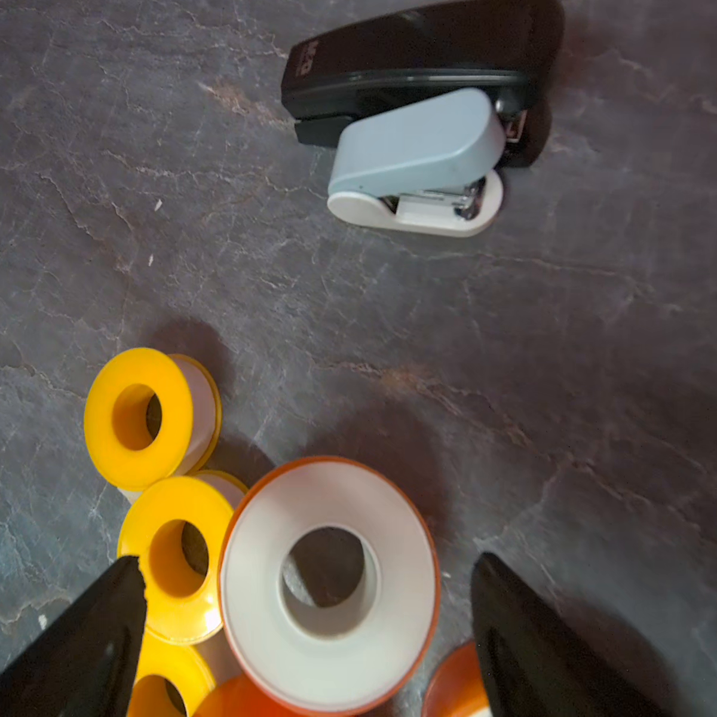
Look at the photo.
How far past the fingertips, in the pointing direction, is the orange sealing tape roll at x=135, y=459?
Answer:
2.9 inches
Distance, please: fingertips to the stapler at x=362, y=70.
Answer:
6.1 inches
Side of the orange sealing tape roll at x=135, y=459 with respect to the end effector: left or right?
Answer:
left
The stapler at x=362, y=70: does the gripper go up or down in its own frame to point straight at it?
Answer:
up
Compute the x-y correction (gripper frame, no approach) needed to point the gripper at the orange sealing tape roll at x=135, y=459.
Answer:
left 2.9 inches, then down 1.1 inches
